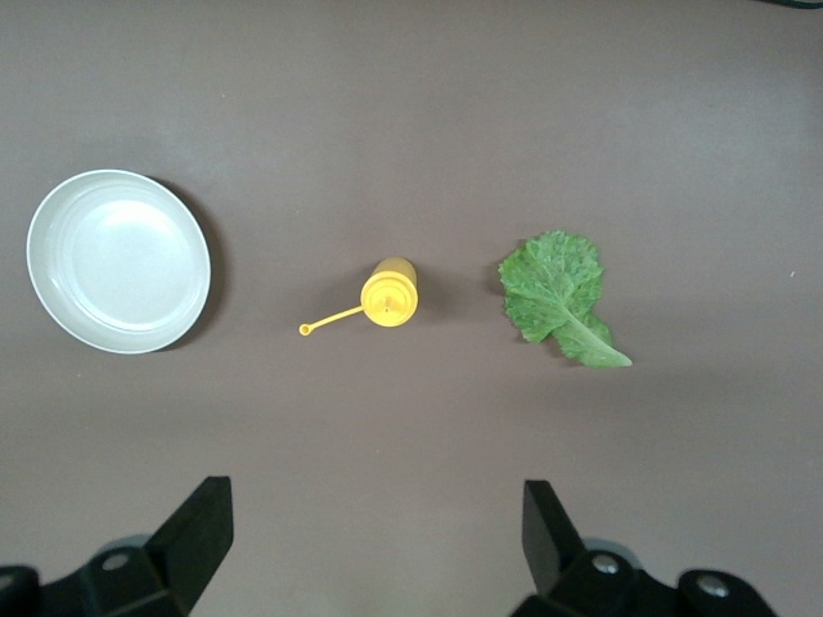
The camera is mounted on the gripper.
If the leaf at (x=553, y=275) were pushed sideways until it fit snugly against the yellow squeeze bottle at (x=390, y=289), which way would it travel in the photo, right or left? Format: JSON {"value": "left"}
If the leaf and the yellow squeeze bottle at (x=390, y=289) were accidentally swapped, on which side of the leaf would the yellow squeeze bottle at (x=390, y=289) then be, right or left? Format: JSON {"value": "right"}
